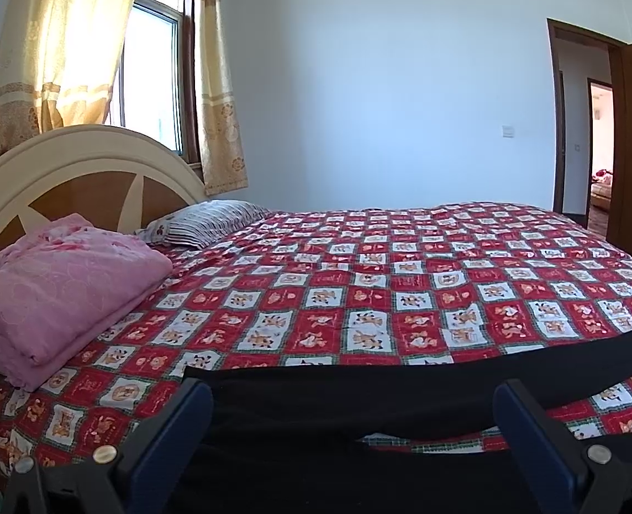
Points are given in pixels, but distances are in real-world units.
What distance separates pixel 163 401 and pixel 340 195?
7.288ft

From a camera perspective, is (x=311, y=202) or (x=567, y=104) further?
(x=567, y=104)

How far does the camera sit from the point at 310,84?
2.283 meters

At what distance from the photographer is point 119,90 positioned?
49.84 inches

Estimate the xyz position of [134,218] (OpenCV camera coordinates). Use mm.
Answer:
(-783, -179, 1304)

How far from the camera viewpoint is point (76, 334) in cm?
55.5

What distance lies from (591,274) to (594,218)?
4.227 meters

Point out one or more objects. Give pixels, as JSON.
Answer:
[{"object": "pink blanket", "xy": [57, 289]}]

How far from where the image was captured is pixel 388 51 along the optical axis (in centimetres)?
211.6

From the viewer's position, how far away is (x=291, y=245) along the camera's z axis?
1.143 m

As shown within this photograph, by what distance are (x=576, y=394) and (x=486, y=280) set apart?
412 mm

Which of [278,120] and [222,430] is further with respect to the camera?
[278,120]

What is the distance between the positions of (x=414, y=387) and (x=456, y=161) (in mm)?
2260

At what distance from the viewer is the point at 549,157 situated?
211.3cm

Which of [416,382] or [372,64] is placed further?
[372,64]

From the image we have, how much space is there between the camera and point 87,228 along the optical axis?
81.6cm

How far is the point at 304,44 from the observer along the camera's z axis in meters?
2.184

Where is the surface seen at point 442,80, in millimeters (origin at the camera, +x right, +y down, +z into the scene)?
(884, -1314, 2118)
